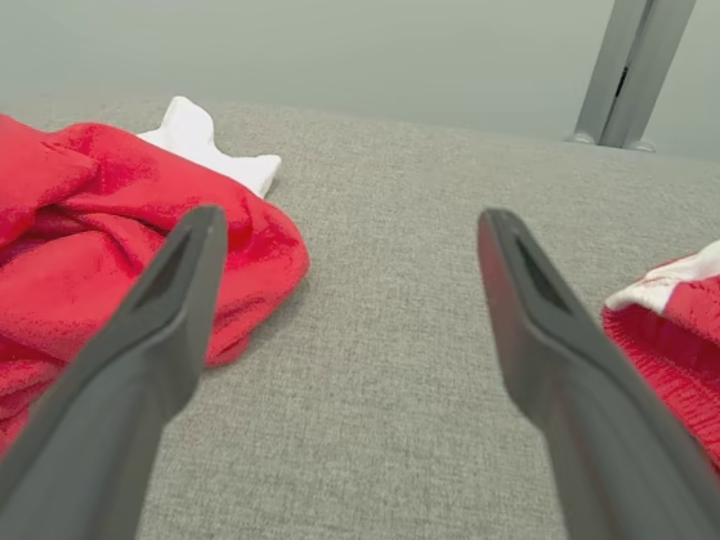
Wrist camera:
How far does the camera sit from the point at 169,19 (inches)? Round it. 27 in
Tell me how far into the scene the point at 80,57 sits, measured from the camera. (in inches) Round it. 28 in
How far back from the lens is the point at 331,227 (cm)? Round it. 31 cm
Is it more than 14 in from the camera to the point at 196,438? no
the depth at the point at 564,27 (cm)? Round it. 64 cm
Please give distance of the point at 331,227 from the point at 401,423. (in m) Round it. 0.11 m
